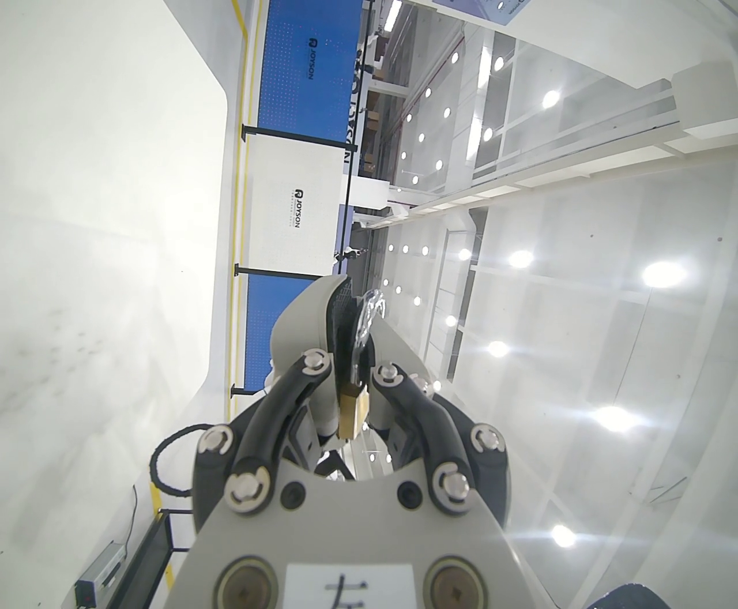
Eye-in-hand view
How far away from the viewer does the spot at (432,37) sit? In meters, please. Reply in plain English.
From the lens, the spot at (432,37) is about 8.89 meters away.
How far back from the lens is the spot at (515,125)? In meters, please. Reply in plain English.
The distance from the camera to the spot at (515,125) is 6.38 meters.
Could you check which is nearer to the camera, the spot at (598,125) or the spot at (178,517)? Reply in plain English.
From the camera's viewpoint, the closer of the spot at (598,125) and the spot at (178,517) is the spot at (178,517).
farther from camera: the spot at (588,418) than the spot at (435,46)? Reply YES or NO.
NO
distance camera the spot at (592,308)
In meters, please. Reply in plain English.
The picture puts the spot at (592,308) at a depth of 4.99 meters.
